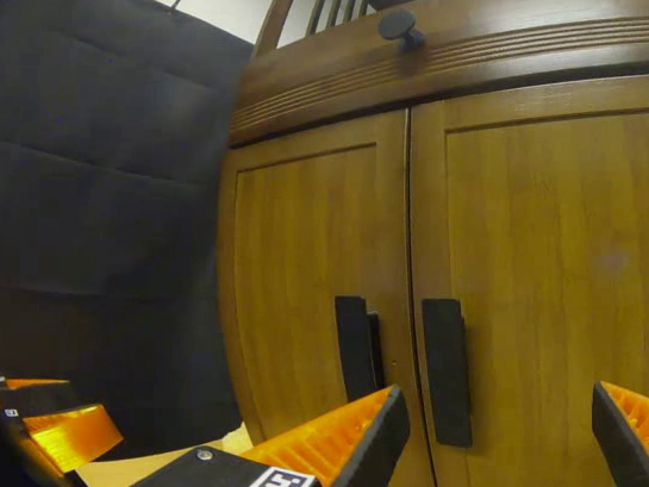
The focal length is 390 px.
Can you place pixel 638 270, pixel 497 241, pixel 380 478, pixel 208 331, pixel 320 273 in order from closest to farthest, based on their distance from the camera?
pixel 380 478 → pixel 638 270 → pixel 497 241 → pixel 320 273 → pixel 208 331

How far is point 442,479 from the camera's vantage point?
0.301m

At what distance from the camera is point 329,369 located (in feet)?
1.234

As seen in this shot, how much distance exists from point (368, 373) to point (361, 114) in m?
0.275

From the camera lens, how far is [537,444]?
0.244 meters

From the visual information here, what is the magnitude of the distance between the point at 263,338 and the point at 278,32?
0.499 m

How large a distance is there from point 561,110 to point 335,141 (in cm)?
22.3

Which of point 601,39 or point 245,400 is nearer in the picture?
point 601,39

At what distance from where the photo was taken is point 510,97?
265 mm

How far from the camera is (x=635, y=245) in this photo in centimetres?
20.0

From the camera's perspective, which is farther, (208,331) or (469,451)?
(208,331)

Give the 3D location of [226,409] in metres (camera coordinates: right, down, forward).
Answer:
(-0.386, 0.593, 1.142)

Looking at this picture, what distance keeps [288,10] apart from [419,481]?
0.765 m

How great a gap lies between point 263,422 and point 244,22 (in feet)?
5.269

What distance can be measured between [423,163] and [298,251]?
0.167 meters

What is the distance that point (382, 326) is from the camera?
0.333 meters

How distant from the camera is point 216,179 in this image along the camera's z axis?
124.7cm

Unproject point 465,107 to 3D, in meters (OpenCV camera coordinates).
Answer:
(0.113, -0.133, 0.292)

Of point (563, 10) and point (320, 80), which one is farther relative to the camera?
point (320, 80)

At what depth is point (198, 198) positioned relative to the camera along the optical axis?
3.941 feet

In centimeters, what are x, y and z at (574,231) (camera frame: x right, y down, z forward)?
(17.8, -0.8, 23.1)

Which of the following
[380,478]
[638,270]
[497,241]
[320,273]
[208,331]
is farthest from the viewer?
[208,331]

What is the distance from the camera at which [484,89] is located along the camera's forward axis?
286 mm
